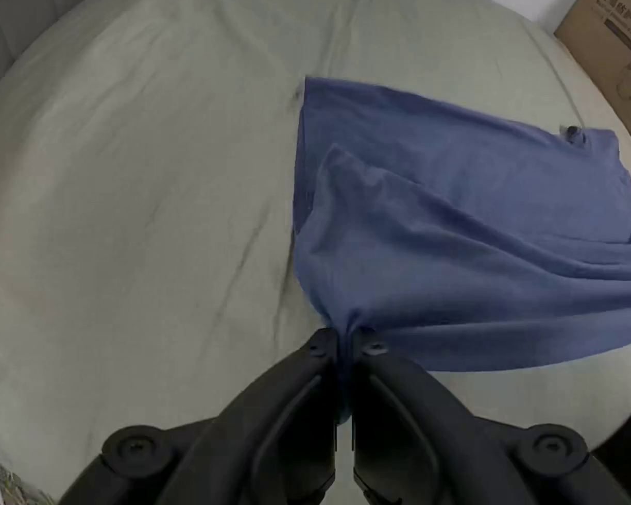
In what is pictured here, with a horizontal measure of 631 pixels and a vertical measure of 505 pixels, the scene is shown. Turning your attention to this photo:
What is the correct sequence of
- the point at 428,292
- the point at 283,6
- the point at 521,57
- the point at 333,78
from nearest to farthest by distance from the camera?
the point at 428,292 < the point at 333,78 < the point at 283,6 < the point at 521,57

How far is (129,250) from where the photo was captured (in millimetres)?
192

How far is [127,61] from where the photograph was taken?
25.9 cm

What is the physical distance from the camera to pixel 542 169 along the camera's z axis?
28.5cm

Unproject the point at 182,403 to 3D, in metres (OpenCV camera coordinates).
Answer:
(-0.087, 0.100, 0.165)

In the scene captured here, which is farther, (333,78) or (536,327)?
(333,78)

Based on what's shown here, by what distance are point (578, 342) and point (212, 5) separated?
637 millimetres

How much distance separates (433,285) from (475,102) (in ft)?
0.91

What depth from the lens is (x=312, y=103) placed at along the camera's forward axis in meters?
0.26

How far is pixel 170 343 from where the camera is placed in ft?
0.58

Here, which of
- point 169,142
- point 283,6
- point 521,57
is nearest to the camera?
point 169,142

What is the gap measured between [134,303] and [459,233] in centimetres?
25.4

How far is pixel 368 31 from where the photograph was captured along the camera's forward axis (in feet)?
1.11

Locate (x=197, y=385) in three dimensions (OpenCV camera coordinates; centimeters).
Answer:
(-7.7, 8.7, 17.1)

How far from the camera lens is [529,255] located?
22.5cm

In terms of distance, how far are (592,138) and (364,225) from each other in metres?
0.51

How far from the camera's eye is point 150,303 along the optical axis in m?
0.18

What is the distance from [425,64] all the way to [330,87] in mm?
171

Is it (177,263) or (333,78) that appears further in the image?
(333,78)

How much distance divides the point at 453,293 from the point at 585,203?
0.29 metres

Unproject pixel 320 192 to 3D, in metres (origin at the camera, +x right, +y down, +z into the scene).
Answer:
(0.004, -0.045, 0.220)

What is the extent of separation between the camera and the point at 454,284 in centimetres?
20.0

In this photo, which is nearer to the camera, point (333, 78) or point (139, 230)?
point (139, 230)
